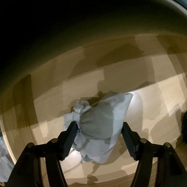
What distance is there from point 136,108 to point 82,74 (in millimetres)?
108

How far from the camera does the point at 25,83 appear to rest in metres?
0.165

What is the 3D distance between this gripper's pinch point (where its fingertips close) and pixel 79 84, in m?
0.070

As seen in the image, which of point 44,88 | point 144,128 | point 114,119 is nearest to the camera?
point 114,119

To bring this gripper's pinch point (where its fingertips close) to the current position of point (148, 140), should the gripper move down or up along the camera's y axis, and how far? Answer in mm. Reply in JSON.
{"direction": "down", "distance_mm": 39}

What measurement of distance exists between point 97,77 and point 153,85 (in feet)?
0.344

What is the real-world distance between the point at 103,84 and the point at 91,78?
23 millimetres

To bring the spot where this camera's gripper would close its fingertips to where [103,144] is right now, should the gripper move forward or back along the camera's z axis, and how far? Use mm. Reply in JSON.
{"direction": "back", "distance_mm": 35}

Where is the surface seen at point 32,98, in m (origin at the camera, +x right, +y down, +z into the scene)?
(-0.130, 0.008, 0.157)

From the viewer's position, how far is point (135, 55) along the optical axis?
0.149m

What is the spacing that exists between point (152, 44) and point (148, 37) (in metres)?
0.025

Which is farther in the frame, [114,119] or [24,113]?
[24,113]

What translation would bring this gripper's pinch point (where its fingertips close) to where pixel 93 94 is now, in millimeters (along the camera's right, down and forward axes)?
(-8, -41, 16)

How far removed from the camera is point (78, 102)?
131 mm

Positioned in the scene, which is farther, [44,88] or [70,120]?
[44,88]

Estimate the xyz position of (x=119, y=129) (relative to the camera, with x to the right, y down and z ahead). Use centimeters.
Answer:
(3.1, 4.3, 9.5)

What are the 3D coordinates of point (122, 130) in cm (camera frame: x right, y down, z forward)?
(3.6, 4.7, 10.2)

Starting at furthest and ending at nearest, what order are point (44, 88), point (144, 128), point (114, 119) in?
point (44, 88) → point (144, 128) → point (114, 119)

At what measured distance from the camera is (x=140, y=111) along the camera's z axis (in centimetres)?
13.0

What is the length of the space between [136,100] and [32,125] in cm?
20.9

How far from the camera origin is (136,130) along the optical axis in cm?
12.5

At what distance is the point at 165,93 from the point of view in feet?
0.424

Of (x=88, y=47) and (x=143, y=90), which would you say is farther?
(x=88, y=47)

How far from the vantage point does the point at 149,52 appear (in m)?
0.148

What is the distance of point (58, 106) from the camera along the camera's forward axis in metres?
0.147

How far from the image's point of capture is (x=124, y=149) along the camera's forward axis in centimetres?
12.1

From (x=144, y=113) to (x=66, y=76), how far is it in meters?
0.150
